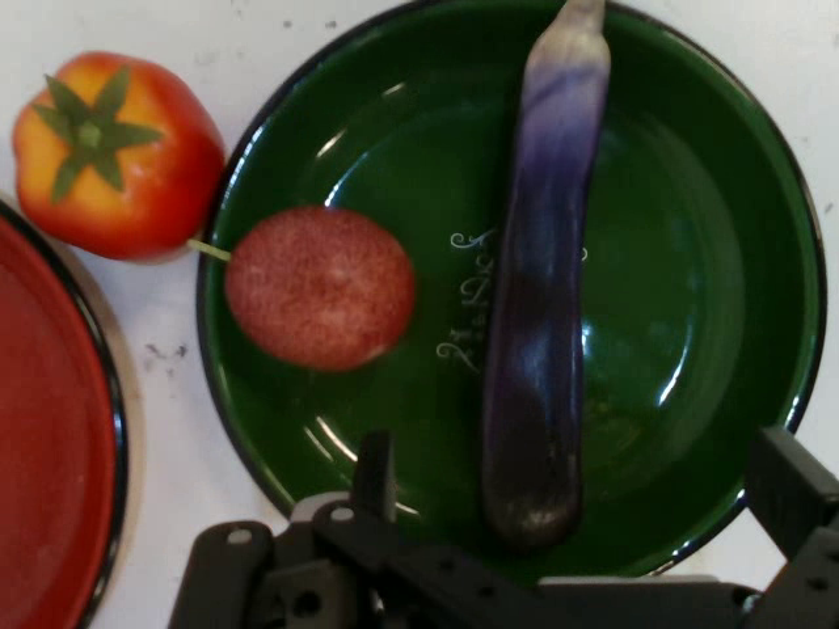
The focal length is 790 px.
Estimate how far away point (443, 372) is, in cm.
31.8
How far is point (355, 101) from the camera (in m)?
0.31
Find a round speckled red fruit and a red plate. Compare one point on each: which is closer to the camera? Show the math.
Round speckled red fruit: at (319, 287), depth ≈ 26.4 cm
Red plate: at (54, 460), depth ≈ 32.5 cm
Compare the depths: 26.4 < 32.5
Closer: round speckled red fruit
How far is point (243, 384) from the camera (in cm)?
30.2
